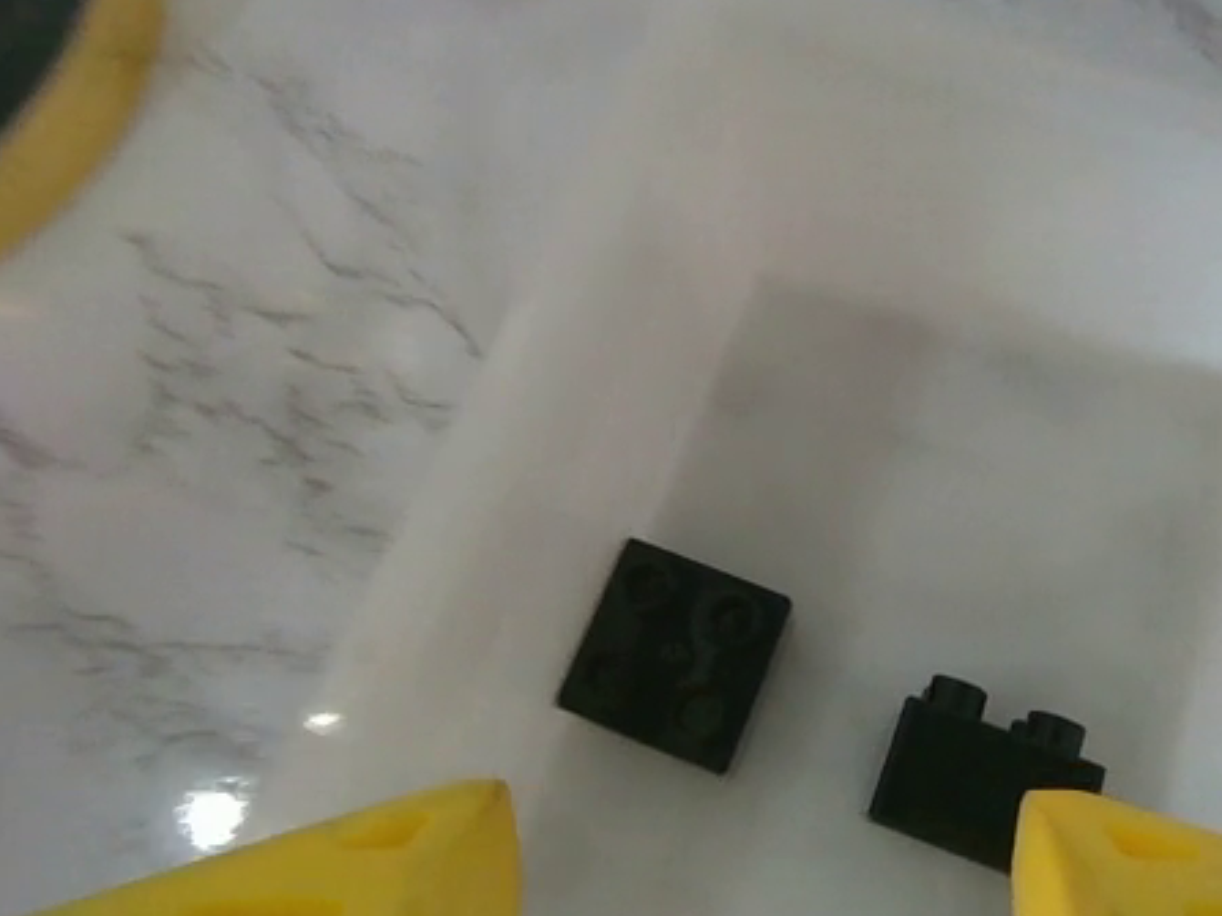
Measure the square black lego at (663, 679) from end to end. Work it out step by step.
Real size ≈ 3.1 cm
Endpoints: (639, 740), (708, 567)
Size in pixels = √((708 − 639)² + (740 − 567)²) = 186 px
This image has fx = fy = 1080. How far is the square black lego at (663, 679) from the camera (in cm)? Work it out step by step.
Depth = focal length × real size ÷ size in pixels = 1080 × 3.1 ÷ 186 = 18.0 cm
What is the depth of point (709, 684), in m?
0.180
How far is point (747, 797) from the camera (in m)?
0.191
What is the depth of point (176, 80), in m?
0.256
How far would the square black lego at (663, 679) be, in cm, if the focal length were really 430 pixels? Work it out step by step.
Depth = focal length × real size ÷ size in pixels = 430 × 3.1 ÷ 186 = 7.2 cm
